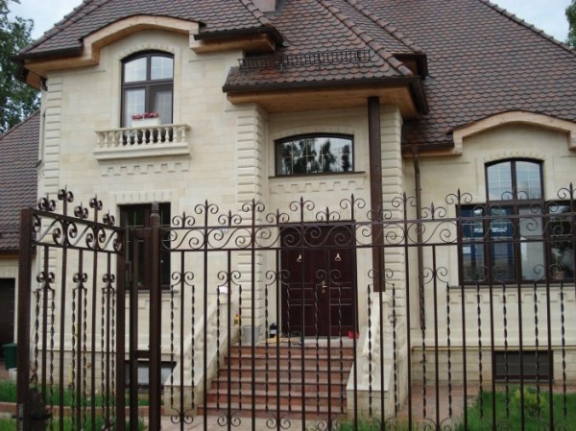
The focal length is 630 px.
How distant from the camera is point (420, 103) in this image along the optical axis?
44.0ft

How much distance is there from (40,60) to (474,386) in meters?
11.1

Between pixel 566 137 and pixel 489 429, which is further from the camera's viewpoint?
pixel 566 137

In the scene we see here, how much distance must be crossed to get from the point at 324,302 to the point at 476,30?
8.34m

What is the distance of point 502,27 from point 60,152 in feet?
36.7

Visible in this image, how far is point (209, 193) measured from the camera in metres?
12.8

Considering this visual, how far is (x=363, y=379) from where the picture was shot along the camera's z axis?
923 cm

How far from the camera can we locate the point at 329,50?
1280 centimetres

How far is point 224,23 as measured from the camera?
1298 cm

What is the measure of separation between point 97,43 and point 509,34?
9929mm

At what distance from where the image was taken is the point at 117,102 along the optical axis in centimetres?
1352

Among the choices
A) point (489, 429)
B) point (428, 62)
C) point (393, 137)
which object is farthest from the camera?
point (428, 62)

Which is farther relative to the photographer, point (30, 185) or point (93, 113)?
point (30, 185)

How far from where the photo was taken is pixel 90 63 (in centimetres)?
1360

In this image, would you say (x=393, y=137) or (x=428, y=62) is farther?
(x=428, y=62)

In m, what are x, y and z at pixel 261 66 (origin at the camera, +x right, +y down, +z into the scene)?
(-0.53, -3.01, 12.73)

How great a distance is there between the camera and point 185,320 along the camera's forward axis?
40.7 feet

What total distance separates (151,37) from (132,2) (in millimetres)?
1679

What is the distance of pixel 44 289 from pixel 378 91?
8.70 m

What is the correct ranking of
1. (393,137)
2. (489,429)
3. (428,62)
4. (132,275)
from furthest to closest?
1. (428,62)
2. (393,137)
3. (489,429)
4. (132,275)

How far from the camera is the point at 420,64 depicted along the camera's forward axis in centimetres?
1398

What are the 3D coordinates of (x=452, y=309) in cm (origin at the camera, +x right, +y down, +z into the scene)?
(341, 195, 1304)

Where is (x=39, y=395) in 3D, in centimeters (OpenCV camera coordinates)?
(-184, 133, 467)
